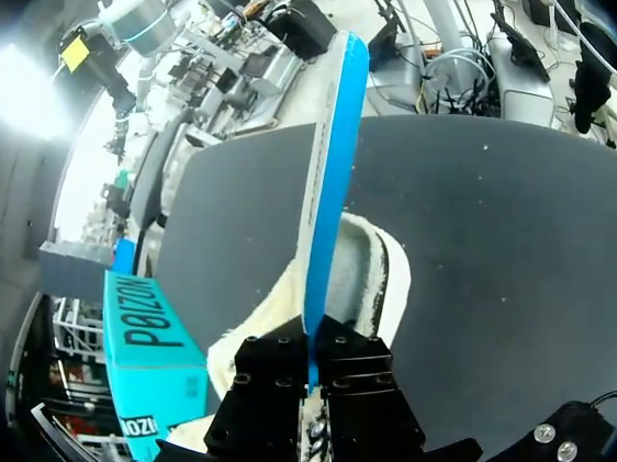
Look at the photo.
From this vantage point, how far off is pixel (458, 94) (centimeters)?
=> The camera's distance to pixel (458, 94) comes out to 70.1 centimeters.
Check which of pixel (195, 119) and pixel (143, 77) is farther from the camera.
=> In terms of distance to the camera, between pixel (195, 119) and pixel (143, 77) the larger belongs to pixel (195, 119).
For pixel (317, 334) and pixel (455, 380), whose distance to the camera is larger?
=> Measured from the camera, the farther of pixel (317, 334) and pixel (455, 380) is pixel (455, 380).
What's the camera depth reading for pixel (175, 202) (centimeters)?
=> The camera sees pixel (175, 202) at a depth of 56.5 centimeters.
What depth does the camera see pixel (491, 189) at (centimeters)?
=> The distance between the lens and pixel (491, 189) is 13.2 centimeters.
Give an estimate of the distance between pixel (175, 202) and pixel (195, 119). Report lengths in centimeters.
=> The vector from pixel (175, 202) to pixel (195, 119) has a length of 289.7 centimeters.
